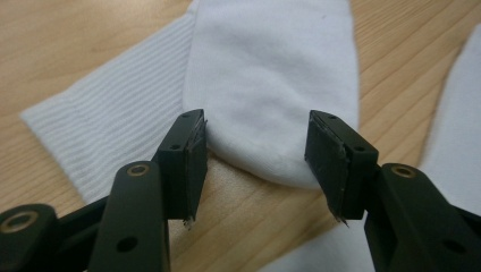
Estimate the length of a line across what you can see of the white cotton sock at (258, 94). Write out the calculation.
True size ≈ 7.9 cm
Opposite edges: (184, 94), (357, 94)
Size in the image = 357 - 184 = 173 px
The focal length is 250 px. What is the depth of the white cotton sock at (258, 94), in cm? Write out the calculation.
Distance from the camera = focal length · true size / size in the image = 250 · 7.9 / 173 = 11.4 cm
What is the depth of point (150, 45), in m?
0.134
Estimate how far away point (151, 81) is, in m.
0.124
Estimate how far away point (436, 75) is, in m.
0.134
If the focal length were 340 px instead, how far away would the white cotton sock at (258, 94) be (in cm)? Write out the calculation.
Distance from the camera = focal length · true size / size in the image = 340 · 7.9 / 173 = 15.5 cm
